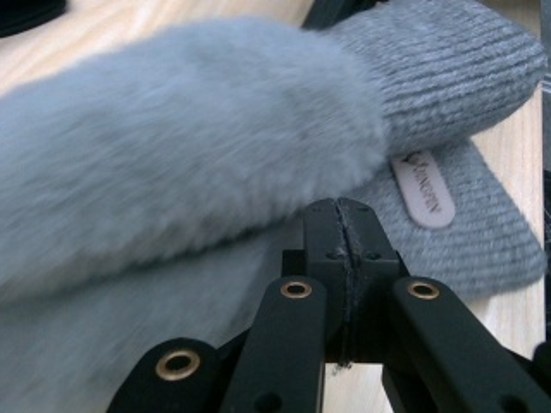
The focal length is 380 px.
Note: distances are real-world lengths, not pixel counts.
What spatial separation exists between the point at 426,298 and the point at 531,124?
173 millimetres

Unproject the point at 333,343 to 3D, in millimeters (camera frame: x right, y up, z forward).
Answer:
(12, -29, 79)

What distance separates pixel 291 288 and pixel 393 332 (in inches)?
0.88

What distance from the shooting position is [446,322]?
0.195 ft

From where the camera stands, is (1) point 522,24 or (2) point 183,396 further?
(1) point 522,24

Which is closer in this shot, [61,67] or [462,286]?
[462,286]

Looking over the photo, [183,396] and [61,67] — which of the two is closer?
[183,396]

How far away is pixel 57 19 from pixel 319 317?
0.768ft

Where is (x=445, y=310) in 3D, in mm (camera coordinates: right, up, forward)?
(30, -18, 63)

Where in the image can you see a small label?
[424, 188]

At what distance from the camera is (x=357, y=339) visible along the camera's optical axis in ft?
0.257

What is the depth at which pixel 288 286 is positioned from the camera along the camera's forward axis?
0.072 meters

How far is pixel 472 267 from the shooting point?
4.99 inches

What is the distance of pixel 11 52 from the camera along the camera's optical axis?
7.97 inches

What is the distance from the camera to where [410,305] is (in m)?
0.065

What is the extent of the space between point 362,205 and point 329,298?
2.9 centimetres

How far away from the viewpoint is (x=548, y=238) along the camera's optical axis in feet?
0.822

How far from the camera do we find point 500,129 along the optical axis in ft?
0.611
